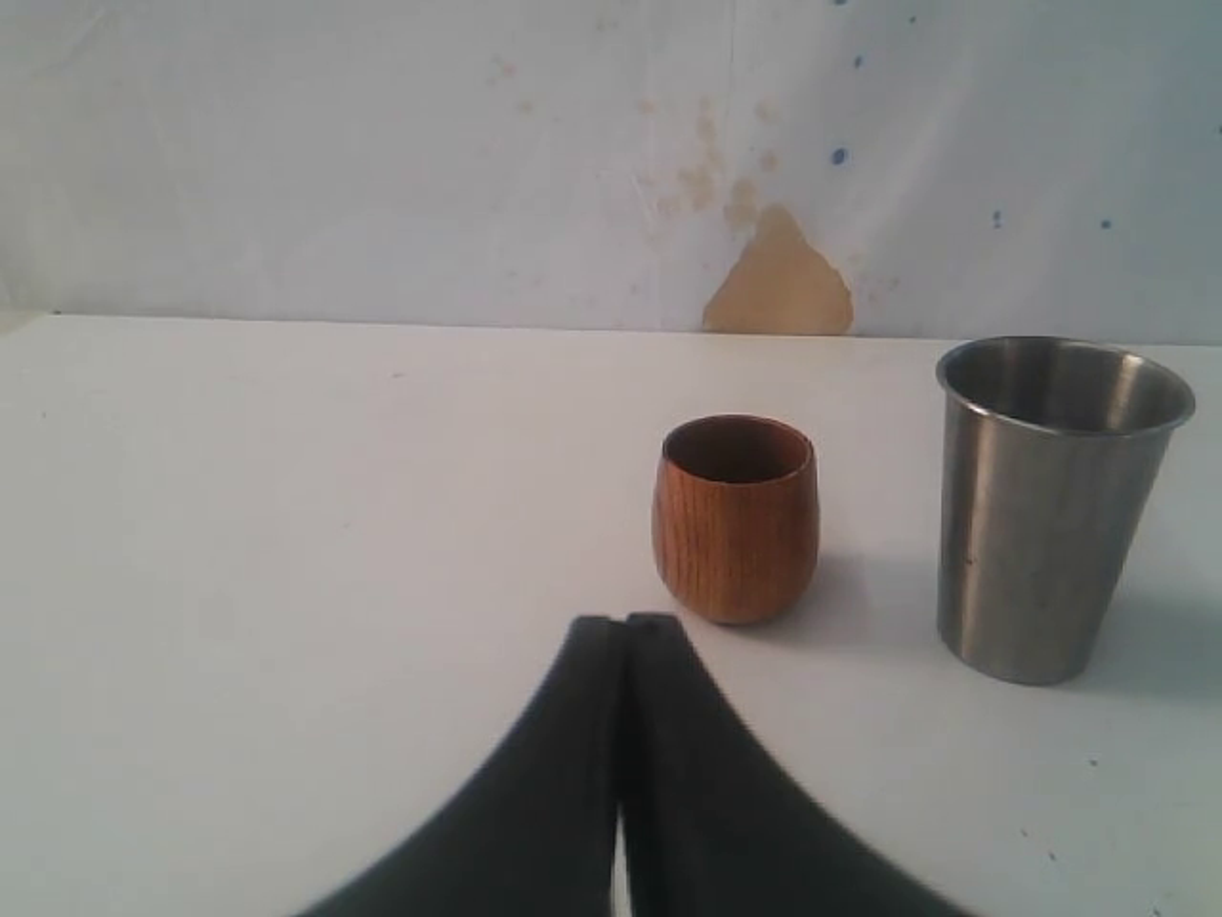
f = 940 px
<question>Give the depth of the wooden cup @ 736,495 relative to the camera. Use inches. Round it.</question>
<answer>It's about 15 in away.</answer>
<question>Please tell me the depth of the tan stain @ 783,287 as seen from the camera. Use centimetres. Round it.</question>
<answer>It's about 68 cm away.</answer>
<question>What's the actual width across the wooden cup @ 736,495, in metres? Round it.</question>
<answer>Probably around 0.07 m.</answer>
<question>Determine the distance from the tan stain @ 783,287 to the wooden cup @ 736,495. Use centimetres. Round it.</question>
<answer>Approximately 33 cm.</answer>
